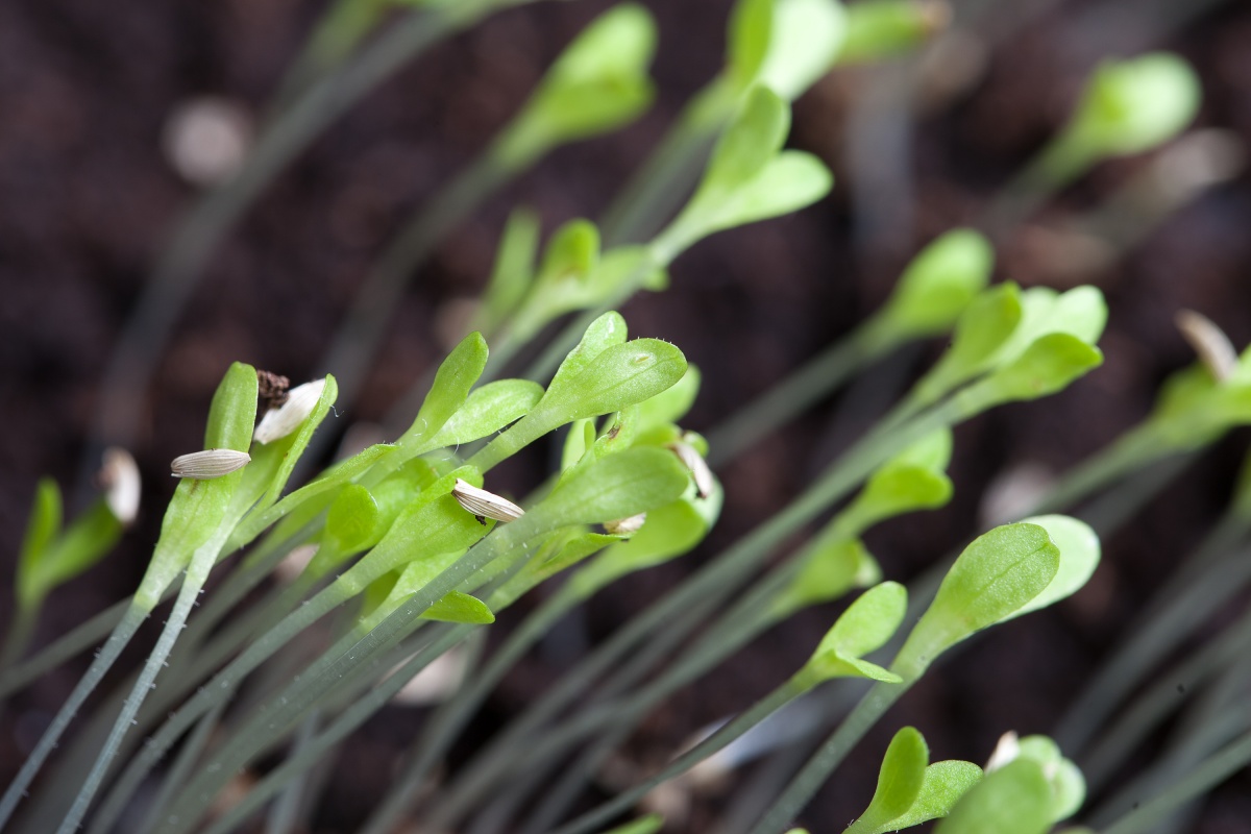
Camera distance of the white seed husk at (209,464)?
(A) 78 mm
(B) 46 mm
A
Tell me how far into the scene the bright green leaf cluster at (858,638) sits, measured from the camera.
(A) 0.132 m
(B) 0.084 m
B
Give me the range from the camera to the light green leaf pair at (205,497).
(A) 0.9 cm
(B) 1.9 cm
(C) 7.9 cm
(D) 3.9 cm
C
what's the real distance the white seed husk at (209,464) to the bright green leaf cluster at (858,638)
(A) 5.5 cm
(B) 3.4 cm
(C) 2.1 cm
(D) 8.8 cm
B
